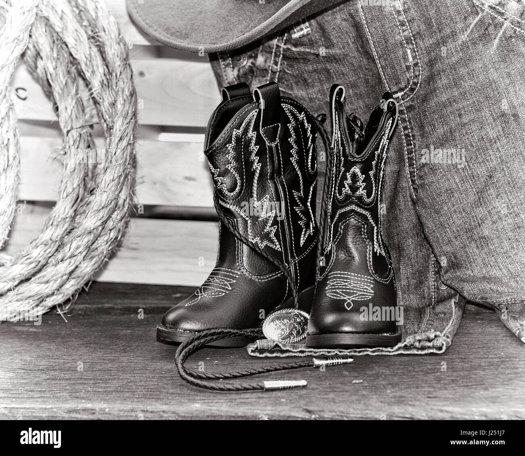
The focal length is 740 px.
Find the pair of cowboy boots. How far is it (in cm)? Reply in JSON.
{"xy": [289, 225], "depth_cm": 55.5}
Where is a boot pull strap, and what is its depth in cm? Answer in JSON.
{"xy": [269, 111], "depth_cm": 53.5}
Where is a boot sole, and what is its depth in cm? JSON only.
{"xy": [229, 342], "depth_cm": 53.5}
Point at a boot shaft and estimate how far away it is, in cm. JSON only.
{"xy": [266, 177], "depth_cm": 55.1}
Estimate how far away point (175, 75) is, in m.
0.668
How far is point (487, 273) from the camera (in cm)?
55.8
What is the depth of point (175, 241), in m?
0.699
